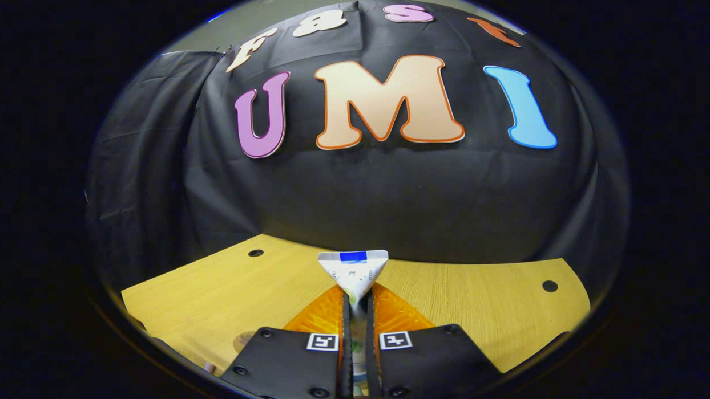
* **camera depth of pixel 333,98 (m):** 0.397
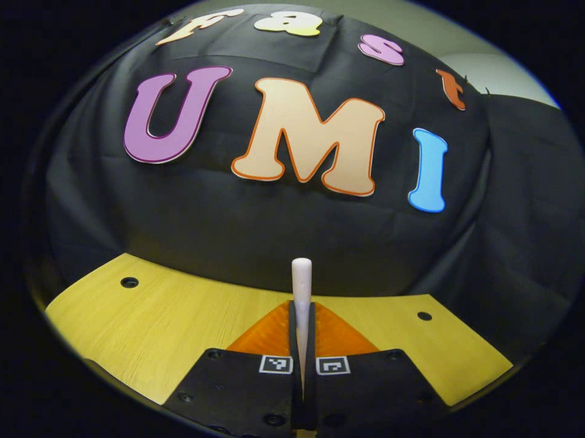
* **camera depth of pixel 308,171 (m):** 0.436
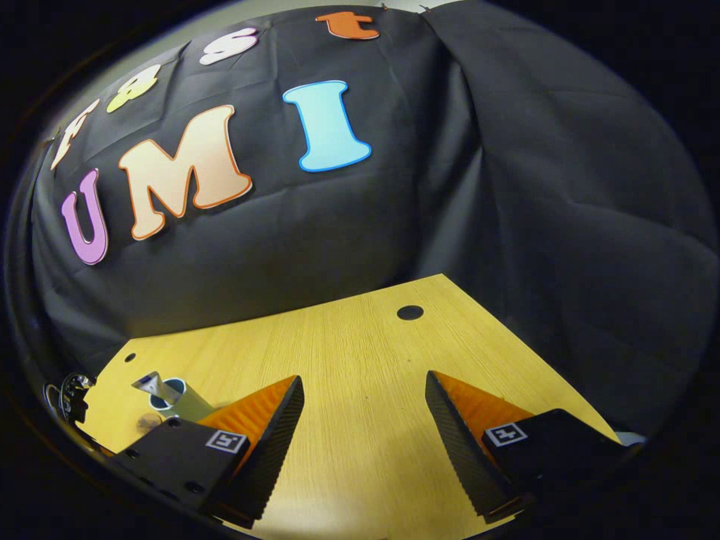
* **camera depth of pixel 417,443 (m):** 0.205
